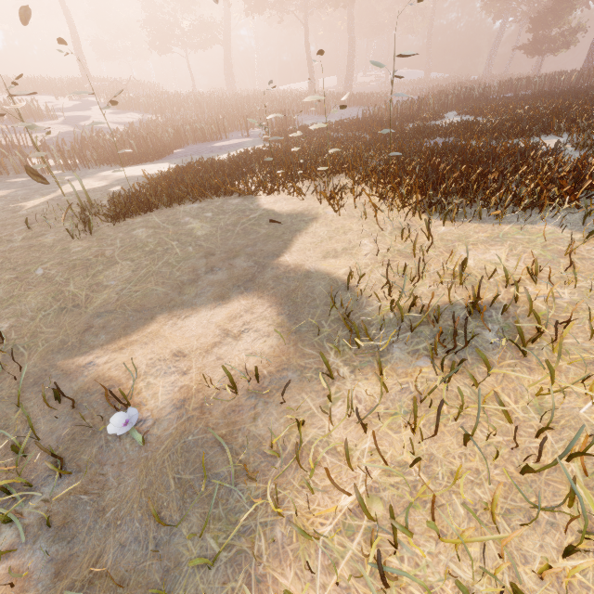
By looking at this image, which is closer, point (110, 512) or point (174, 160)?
point (110, 512)

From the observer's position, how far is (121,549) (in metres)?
2.03

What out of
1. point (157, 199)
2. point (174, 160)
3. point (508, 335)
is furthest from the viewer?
point (174, 160)

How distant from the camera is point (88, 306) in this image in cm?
409

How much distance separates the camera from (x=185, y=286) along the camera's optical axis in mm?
4301

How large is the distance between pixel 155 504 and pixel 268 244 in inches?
145

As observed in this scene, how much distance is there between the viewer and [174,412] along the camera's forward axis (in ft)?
9.21

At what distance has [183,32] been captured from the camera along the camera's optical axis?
36906 millimetres

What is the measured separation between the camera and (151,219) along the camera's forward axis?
6.26 meters

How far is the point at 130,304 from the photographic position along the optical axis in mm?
4059

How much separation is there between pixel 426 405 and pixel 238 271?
3.10m

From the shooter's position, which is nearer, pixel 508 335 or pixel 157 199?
pixel 508 335

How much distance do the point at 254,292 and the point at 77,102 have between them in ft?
113

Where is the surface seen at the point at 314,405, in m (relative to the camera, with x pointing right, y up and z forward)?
(0.15, -0.95, 2.60)

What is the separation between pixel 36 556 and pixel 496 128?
12.7 meters

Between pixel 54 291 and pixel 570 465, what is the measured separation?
5963mm

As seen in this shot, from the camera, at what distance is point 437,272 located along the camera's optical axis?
11.1ft

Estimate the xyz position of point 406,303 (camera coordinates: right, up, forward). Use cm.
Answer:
(122, -8, 331)

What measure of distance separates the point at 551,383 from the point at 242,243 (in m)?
4.32

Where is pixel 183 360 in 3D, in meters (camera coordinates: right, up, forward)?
(-1.25, -0.70, 3.27)

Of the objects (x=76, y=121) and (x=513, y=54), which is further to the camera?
(x=513, y=54)

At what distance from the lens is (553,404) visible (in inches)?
76.8

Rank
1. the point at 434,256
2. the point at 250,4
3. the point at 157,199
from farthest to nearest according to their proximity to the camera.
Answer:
the point at 250,4
the point at 157,199
the point at 434,256
